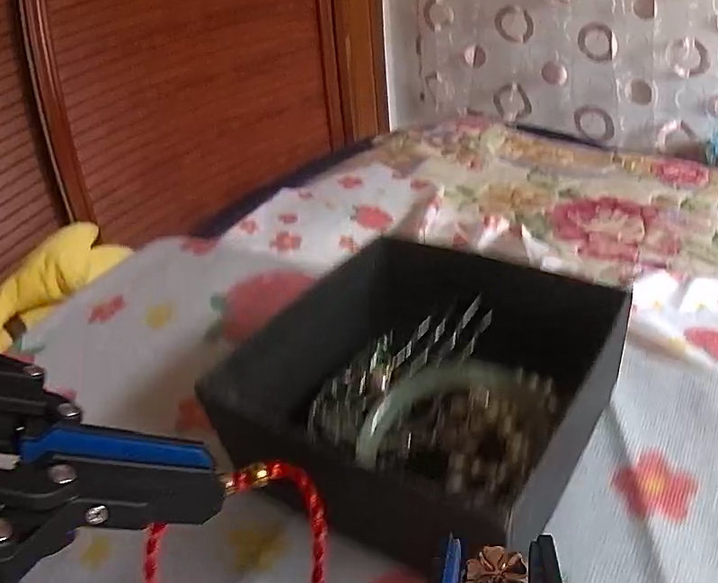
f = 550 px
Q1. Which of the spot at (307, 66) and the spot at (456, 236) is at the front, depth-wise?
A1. Of the spot at (307, 66) and the spot at (456, 236), the lower depth value goes to the spot at (456, 236).

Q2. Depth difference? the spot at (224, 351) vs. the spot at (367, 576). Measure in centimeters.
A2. The spot at (224, 351) is farther from the camera than the spot at (367, 576) by 13.7 centimeters.

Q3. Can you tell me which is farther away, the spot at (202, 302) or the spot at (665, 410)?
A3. Depth comparison of the spot at (202, 302) and the spot at (665, 410): the farther is the spot at (202, 302).

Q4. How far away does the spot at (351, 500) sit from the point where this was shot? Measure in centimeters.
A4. Measured from the camera, the spot at (351, 500) is 16.6 centimeters away.

